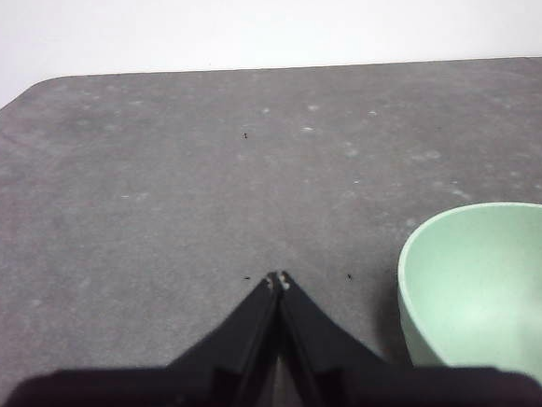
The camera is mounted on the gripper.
I want to know how far the grey tabletop at (178, 190) is from the camera. (Unit: meters)
0.412 meters
Which is closer: the green bowl at (490, 289), the spot at (489, 98)?
The green bowl at (490, 289)
Let me know the depth of the spot at (417, 326). (Unit: meters)
0.173 meters
i need the depth for the spot at (450, 112)
(Unit: meters)
0.559 meters
how far away is the spot at (415, 66) from the camera in this shot
(Unit: meters)
0.741 meters
Roughly how far is the grey tabletop at (178, 190) from the spot at (240, 87) in the actual scene? (Unit: meters)
0.320 meters
For this image, determine the depth of the spot at (454, 170). (Unit: meters)
0.431 meters
Report the depth value at the spot at (191, 74). (Unit: meters)
0.740 meters
